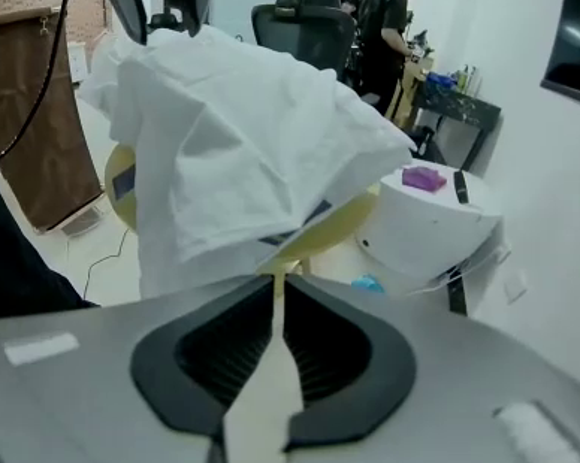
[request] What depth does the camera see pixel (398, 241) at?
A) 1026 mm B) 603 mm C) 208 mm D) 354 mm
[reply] A
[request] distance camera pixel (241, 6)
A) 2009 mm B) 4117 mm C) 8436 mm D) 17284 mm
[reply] A
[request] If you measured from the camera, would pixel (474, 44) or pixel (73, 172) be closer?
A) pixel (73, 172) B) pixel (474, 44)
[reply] A
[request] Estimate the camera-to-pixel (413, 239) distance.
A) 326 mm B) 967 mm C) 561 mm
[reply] B
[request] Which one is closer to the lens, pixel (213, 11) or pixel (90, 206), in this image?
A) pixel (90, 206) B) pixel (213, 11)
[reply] A
